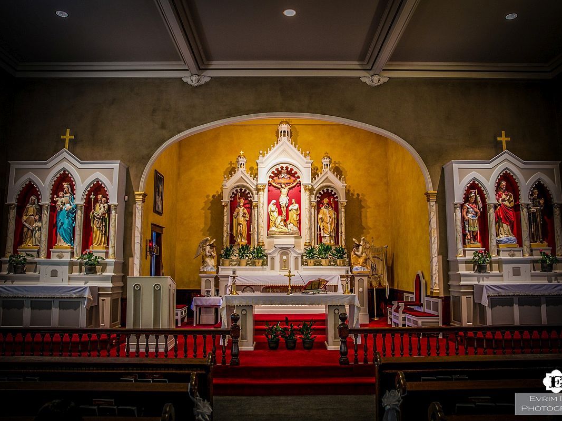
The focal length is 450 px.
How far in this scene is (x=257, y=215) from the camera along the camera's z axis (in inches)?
421

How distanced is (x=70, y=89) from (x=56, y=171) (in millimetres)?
1659

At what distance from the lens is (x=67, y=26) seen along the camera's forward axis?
22.7 ft

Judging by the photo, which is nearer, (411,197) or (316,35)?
(316,35)

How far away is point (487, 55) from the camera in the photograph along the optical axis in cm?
789

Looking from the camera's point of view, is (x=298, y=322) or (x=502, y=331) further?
(x=298, y=322)

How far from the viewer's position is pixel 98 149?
8076 millimetres

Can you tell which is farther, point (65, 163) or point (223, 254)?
point (223, 254)

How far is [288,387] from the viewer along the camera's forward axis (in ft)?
17.5

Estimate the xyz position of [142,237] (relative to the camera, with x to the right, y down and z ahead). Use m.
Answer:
(-2.57, 0.49, 8.32)

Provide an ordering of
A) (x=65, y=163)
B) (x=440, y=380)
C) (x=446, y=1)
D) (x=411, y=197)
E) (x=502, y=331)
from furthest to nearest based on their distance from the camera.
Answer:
(x=411, y=197), (x=65, y=163), (x=446, y=1), (x=502, y=331), (x=440, y=380)

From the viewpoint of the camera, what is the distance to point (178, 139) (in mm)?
8172

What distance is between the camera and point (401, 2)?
6.06 meters

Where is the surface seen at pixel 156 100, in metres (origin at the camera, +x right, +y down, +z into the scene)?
(-2.29, -2.01, 8.23)

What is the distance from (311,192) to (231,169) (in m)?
2.38

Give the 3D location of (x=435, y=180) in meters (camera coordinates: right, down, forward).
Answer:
(2.78, -0.54, 8.07)

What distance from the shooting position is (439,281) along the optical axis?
778 centimetres

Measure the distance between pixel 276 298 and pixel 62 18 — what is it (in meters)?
5.26

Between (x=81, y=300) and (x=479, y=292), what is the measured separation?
628 centimetres

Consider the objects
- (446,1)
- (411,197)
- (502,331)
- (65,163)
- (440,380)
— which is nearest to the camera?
(440,380)

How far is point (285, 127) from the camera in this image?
1130 centimetres

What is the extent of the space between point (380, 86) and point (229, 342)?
207 inches

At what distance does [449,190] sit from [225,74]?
4534 millimetres
